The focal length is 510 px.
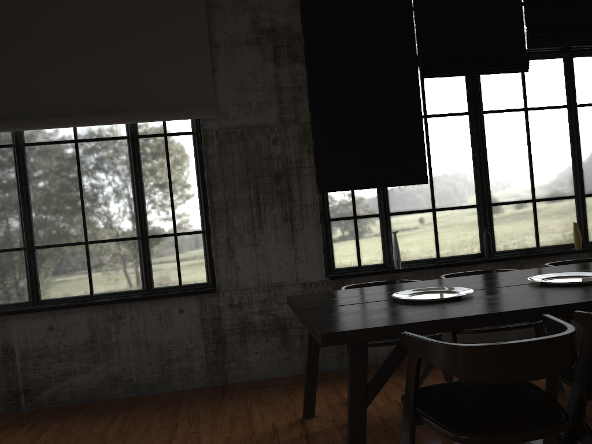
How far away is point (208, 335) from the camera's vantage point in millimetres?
5272

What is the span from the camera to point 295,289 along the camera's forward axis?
5.38 metres

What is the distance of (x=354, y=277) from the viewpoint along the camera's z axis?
5.46 metres

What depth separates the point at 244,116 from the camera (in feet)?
17.4

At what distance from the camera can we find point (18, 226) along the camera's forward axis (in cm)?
514

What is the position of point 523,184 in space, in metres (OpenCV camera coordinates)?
(2.57, -0.62, 5.80)

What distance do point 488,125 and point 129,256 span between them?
416cm

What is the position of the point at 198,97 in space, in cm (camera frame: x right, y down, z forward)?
(-99, -143, 520)

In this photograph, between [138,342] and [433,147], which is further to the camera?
[433,147]

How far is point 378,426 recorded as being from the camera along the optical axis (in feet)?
12.6

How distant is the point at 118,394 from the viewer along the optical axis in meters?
5.17

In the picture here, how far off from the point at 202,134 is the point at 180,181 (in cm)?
54

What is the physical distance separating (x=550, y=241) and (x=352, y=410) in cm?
422

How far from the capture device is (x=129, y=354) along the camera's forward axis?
17.0ft

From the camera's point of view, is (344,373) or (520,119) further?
(520,119)

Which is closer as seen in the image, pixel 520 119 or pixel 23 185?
pixel 23 185

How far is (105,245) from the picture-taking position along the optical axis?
17.2 feet

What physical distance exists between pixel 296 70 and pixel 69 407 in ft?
13.5

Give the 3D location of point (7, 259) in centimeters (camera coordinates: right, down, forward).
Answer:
(-289, 21, 513)

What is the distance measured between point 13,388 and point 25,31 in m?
3.50

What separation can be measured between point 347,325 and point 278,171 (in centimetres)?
294
